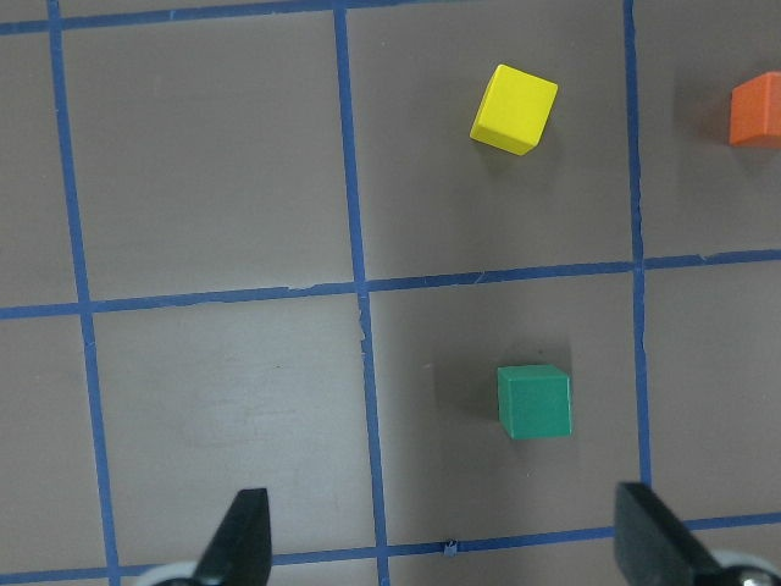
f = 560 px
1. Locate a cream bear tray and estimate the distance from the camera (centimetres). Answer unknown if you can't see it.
unknown
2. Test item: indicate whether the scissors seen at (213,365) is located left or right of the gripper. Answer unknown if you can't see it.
unknown
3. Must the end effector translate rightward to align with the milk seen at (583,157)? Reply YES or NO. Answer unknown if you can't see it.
unknown
4. Locate an orange block with one point. Answer unknown if you can't see it.
(759,110)
